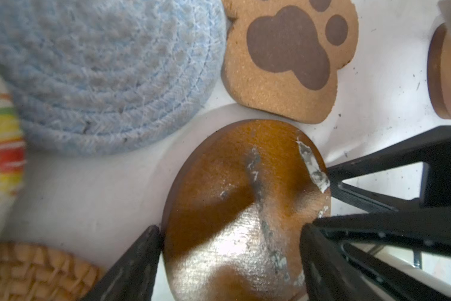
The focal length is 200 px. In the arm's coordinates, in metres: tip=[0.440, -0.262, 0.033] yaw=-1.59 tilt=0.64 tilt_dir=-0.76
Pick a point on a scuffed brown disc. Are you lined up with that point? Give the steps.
Scuffed brown disc: pixel (244, 199)
Going straight down, the gripper lands at: (224, 232)
Error right in the picture ≈ 0.011 m
Error up in the picture ≈ 0.013 m
Picture right, in the arm's axes = (cos(yaw), sin(yaw)) = (cos(-1.59), sin(-1.59)) = (-0.019, -1.000)
Picture up, in the arm's axes = (-sin(yaw), cos(yaw)) = (1.000, -0.019)
Move = error right * picture right + error up * picture up = 0.011 * (-0.019, -1.000) + 0.013 * (1.000, -0.019) = (0.013, -0.011) m
New position = tip + move = (0.440, -0.262) + (0.013, -0.011) = (0.453, -0.273) m
Distance to move = sqrt(0.013^2 + (-0.011)^2) = 0.017 m
Lined up (within 0.02 m)? 0.017 < 0.02, so yes
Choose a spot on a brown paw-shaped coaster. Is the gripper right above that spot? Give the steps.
Brown paw-shaped coaster: pixel (292, 39)
Going straight down, the gripper lands at: (224, 232)
Error right in the picture ≈ 0.049 m
Error up in the picture ≈ 0.099 m
Picture right, in the arm's axes = (cos(yaw), sin(yaw)) = (cos(-1.59), sin(-1.59)) = (-0.019, -1.000)
Picture up, in the arm's axes = (-sin(yaw), cos(yaw)) = (1.000, -0.019)
Move = error right * picture right + error up * picture up = 0.049 * (-0.019, -1.000) + 0.099 * (1.000, -0.019) = (0.098, -0.051) m
New position = tip + move = (0.440, -0.262) + (0.098, -0.051) = (0.538, -0.313) m
Distance to move = sqrt(0.098^2 + (-0.051)^2) = 0.110 m
Lined up (within 0.02 m)? 0.110 >= 0.02, so no
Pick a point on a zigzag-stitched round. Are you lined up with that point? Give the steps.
Zigzag-stitched round: pixel (98, 28)
Going straight down, the gripper lands at: (224, 232)
Error right in the picture ≈ -0.053 m
Error up in the picture ≈ 0.086 m
Picture right, in the arm's axes = (cos(yaw), sin(yaw)) = (cos(-1.59), sin(-1.59)) = (-0.019, -1.000)
Picture up, in the arm's axes = (-sin(yaw), cos(yaw)) = (1.000, -0.019)
Move = error right * picture right + error up * picture up = -0.053 * (-0.019, -1.000) + 0.086 * (1.000, -0.019) = (0.087, 0.051) m
New position = tip + move = (0.440, -0.262) + (0.087, 0.051) = (0.527, -0.211) m
Distance to move = sqrt(0.087^2 + 0.051^2) = 0.101 m
Lined up (within 0.02 m)? 0.101 >= 0.02, so no
